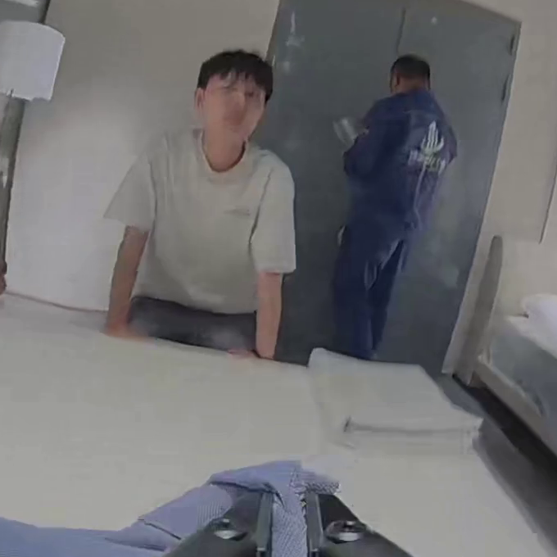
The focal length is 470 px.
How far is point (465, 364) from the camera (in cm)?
272.4
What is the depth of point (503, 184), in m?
2.58
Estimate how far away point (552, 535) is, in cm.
133.5
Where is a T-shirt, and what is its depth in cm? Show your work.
Position in the image: (216, 229)
Edges: (113, 198), (294, 242)
Apparent span = sqrt((294 - 113)**2 + (242 - 198)**2) = 186 px
Real span ~ 49.0 cm
Distance from the camera = focal length * real span / apparent span = 470 * 49.0 / 186 = 123.8 cm
